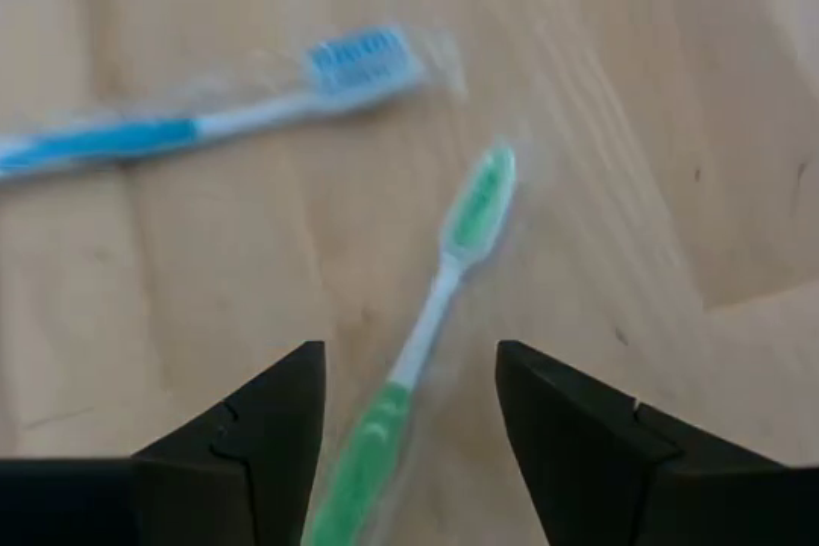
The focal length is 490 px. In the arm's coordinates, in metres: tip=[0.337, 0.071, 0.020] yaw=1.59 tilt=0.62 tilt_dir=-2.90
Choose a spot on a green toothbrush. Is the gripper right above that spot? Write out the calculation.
Green toothbrush: at (429, 326)
Where the gripper would land: (416, 364)
Offset right in the picture ≈ 0.004 m
Offset up in the picture ≈ 0.010 m
Picture right, in the arm's axes = (cos(yaw), sin(yaw)) = (cos(1.59), sin(1.59)) = (-0.019, 1.000)
Picture up, in the arm's axes = (-sin(yaw), cos(yaw)) = (-1.000, -0.019)
Move = offset right × picture right + offset up × picture up = 0.004 × (-0.019, 1.000) + 0.010 × (-1.000, -0.019) = (-0.010, 0.004) m
New position = tip + move = (0.337, 0.071) + (-0.010, 0.004) = (0.327, 0.075) m
Distance to move = √((-0.010)² + 0.004²) = 0.011 m
Lined up (within 0.02 m)? 0.011 < 0.02, so yes
